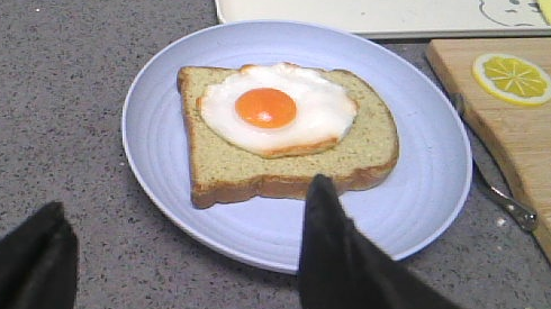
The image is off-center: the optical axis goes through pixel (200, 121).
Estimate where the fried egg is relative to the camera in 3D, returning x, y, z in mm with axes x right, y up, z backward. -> (49, 6, -362)
